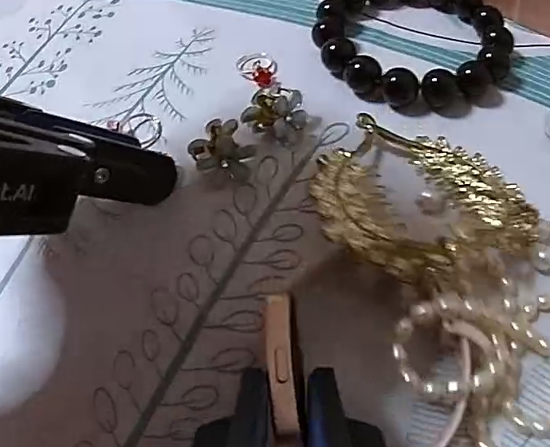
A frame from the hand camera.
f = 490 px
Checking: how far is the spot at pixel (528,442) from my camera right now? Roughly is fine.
5 in
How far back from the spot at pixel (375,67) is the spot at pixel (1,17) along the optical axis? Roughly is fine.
4 in
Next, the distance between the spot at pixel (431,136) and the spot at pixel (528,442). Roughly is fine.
4 in
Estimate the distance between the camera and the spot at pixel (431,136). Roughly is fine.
7 in
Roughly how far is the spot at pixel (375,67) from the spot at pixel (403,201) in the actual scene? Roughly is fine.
2 in
